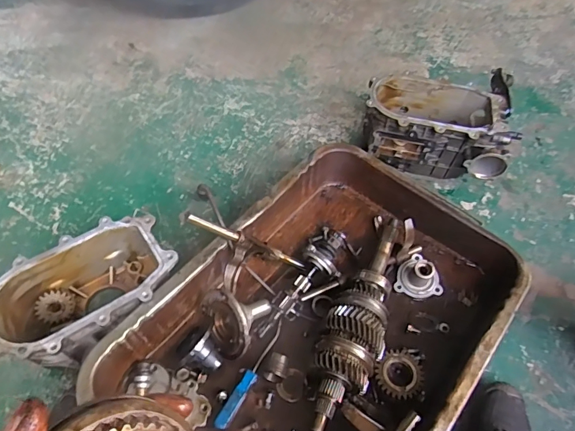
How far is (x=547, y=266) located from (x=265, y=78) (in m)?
0.762

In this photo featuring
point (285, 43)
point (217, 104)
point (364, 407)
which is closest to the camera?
point (364, 407)

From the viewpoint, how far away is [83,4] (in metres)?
1.236

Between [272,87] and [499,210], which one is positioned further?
[272,87]

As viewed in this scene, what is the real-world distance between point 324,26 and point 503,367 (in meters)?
0.985

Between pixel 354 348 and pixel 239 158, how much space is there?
19.04 inches

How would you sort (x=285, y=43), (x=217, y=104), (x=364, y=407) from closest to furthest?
(x=364, y=407)
(x=217, y=104)
(x=285, y=43)

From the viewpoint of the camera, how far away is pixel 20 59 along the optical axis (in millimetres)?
1086

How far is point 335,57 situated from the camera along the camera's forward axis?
44.75 inches

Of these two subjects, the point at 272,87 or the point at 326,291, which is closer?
the point at 326,291

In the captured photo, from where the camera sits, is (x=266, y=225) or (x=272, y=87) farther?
(x=272, y=87)

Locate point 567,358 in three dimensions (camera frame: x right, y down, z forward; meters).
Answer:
(0.468, 0.239, 0.705)

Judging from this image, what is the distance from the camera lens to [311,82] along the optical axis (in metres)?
1.085

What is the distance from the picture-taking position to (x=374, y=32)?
47.53 inches

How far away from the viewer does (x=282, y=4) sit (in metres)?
1.251

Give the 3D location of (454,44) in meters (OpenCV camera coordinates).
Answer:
(0.455, -0.467, 1.152)

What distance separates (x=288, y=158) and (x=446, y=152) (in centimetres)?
33.0

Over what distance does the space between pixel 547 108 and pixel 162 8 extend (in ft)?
3.401

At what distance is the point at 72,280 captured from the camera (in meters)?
0.706

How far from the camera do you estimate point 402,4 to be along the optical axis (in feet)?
4.260

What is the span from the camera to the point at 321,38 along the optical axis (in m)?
1.178

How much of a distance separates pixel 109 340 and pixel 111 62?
772 millimetres

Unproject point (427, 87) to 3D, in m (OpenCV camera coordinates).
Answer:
(0.286, -0.262, 0.865)
